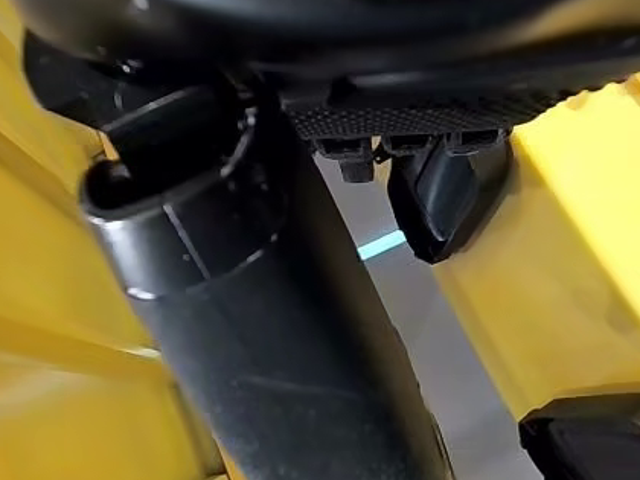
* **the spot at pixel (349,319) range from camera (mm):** 62
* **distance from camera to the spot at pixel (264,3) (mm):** 48
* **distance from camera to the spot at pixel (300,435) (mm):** 65
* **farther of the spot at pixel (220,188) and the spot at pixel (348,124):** spot at pixel (348,124)
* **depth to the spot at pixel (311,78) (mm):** 56
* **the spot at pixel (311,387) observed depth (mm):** 62
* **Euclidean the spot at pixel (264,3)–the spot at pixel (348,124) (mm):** 28
